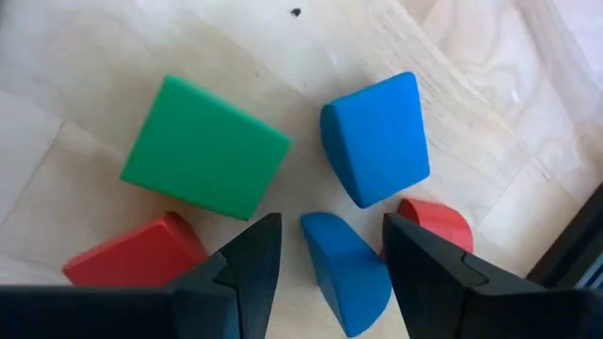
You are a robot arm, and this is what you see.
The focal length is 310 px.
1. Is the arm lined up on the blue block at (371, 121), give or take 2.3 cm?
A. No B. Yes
A. No
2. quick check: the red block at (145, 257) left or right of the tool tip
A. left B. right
A. left
